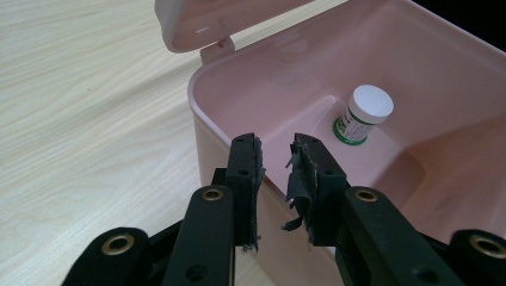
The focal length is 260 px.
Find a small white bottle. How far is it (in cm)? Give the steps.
Location: (369, 110)
Opposite edges: (340, 140), (382, 89)
Size in pixels = sqrt((382 - 340)^2 + (140 - 89)^2) = 66 px
True size: about 6.5 cm
Depth = focal length * true size / size in pixels = 260 * 6.5 / 66 = 25.6 cm
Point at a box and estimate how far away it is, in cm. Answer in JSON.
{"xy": [269, 89], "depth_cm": 21.1}
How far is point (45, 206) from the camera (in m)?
0.209
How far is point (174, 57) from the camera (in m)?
0.326
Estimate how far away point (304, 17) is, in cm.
42.2
